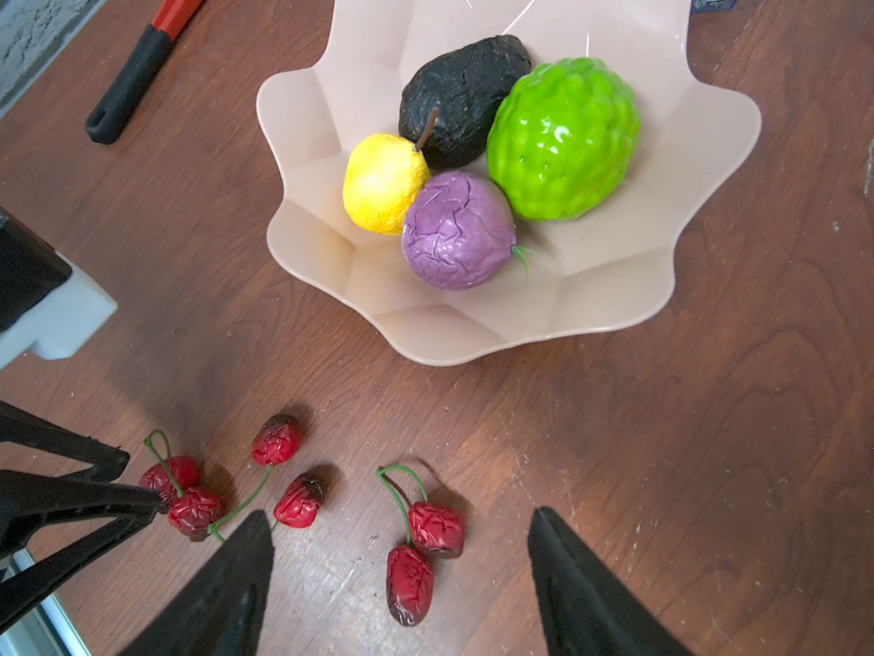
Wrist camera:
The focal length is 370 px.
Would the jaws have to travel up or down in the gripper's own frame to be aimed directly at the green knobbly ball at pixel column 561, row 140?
up

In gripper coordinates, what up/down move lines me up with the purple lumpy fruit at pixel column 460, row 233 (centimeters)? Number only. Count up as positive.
+4.2

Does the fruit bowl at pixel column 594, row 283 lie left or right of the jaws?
right

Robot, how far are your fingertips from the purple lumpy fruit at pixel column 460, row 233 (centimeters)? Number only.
12.6

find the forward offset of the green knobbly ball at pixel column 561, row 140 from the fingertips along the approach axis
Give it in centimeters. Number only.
12.5

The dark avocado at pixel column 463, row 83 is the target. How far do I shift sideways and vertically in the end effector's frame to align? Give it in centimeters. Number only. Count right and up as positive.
(+3.8, +10.6)

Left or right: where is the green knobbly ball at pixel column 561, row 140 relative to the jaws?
right

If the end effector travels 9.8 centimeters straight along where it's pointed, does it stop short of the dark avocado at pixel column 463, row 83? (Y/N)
Y.

